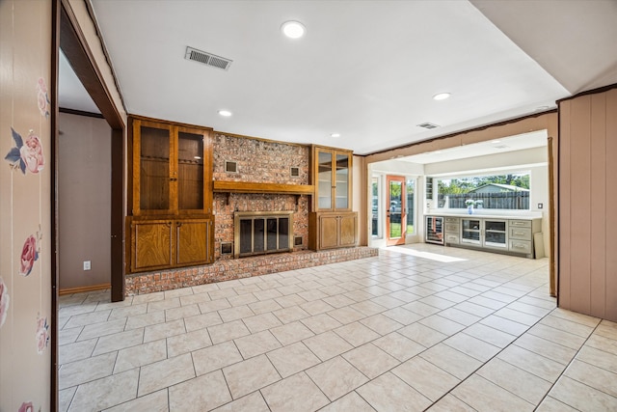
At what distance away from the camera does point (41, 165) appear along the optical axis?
3.30 feet

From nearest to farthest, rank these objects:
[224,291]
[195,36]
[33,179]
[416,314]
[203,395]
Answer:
[33,179]
[203,395]
[195,36]
[416,314]
[224,291]

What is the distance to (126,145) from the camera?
146 inches

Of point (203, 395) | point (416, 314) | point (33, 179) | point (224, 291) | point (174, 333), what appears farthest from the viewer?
point (224, 291)

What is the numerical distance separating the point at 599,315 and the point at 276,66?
169 inches

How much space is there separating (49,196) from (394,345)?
2.52m

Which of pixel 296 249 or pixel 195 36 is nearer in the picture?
pixel 195 36

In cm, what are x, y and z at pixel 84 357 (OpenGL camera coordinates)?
(-180, -122, -209)

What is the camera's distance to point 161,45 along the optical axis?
2129 mm

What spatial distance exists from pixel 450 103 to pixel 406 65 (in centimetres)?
126

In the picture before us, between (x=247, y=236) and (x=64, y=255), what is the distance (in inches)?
101

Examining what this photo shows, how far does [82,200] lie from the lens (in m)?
3.64

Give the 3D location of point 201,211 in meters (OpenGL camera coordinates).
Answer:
(-1.77, -0.10, -4.32)

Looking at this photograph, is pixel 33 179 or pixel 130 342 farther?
pixel 130 342

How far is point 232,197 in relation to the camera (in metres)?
4.84

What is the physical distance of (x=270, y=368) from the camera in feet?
6.47

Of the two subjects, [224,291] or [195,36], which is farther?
[224,291]

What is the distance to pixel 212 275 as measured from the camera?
13.4 ft

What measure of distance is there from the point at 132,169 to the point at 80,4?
2.68 metres

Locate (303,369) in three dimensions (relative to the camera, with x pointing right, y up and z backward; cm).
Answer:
(-4, -123, -196)

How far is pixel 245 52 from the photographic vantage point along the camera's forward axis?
2217 mm

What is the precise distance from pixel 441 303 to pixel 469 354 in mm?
1120

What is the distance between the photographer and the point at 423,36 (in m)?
1.99
